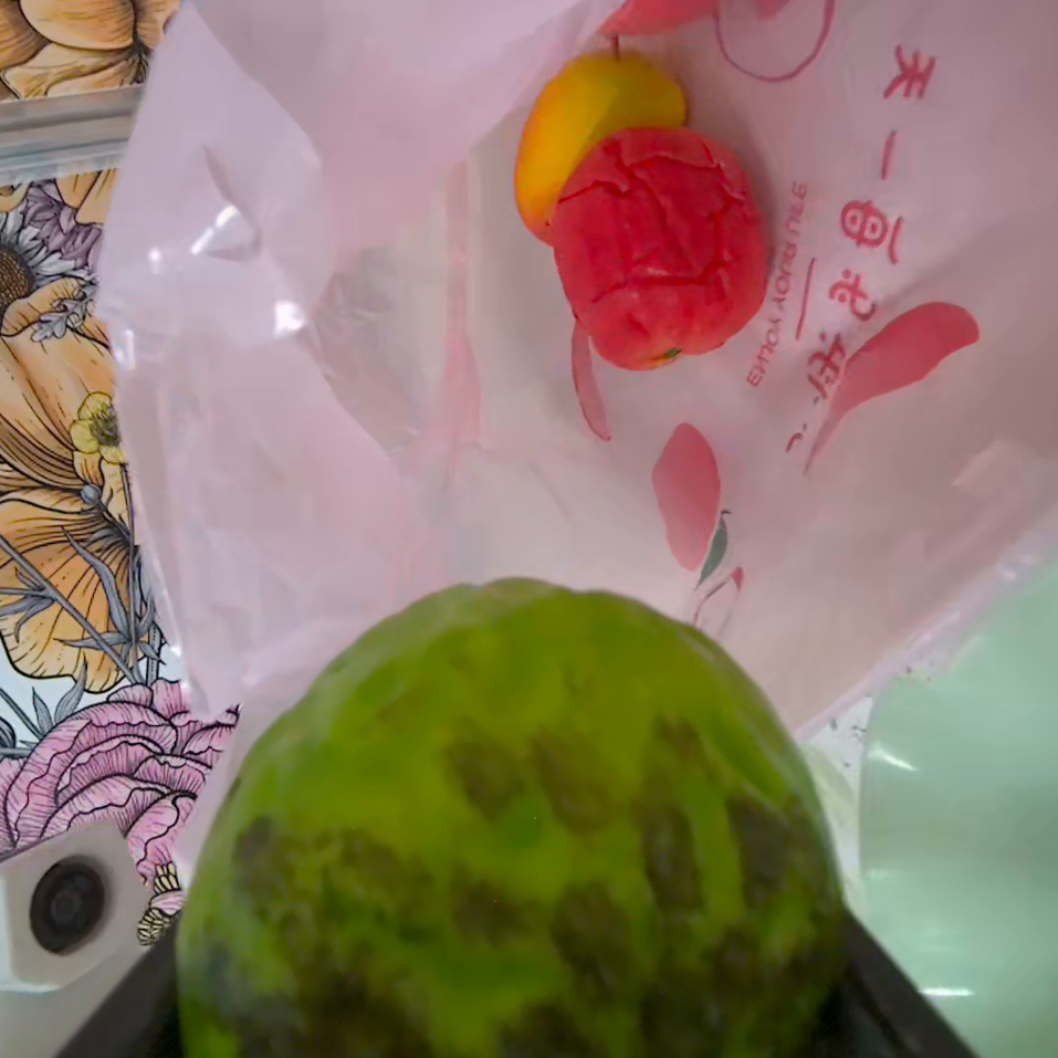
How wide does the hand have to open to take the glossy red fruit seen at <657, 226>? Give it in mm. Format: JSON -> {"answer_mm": 65}
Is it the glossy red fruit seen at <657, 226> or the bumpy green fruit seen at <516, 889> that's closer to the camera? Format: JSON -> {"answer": "bumpy green fruit"}
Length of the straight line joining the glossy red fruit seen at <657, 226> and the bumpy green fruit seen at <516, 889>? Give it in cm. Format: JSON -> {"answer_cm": 20}
